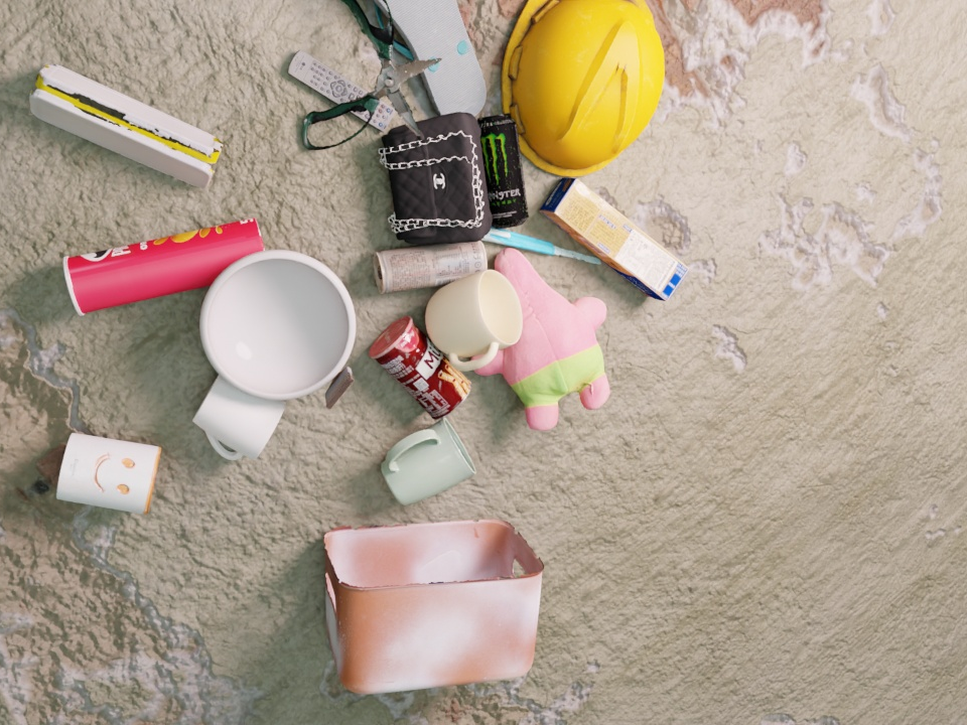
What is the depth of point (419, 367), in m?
1.135
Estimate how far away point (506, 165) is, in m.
1.125
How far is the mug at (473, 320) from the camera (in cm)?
113.7
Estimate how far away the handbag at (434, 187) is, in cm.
110.2
